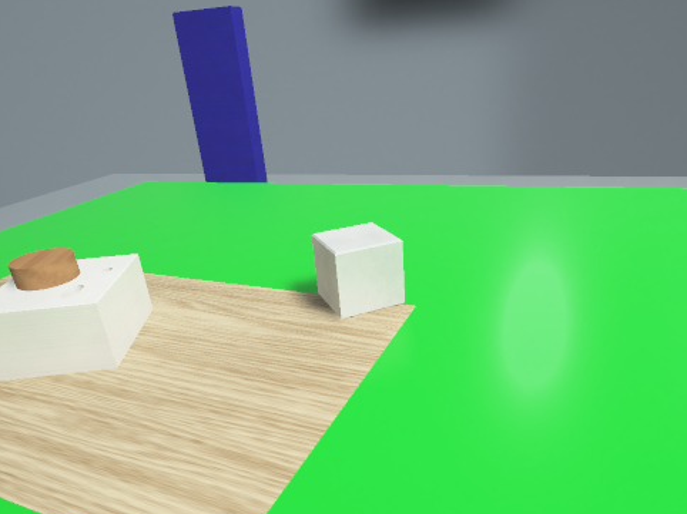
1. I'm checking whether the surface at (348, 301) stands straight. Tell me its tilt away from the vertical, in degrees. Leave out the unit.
0
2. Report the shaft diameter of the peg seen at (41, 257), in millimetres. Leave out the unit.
35
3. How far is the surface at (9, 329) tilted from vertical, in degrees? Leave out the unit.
0
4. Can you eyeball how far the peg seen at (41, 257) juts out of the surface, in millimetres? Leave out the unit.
14
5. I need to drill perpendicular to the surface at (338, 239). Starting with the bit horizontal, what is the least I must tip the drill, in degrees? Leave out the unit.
90
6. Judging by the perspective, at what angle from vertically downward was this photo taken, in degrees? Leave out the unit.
70
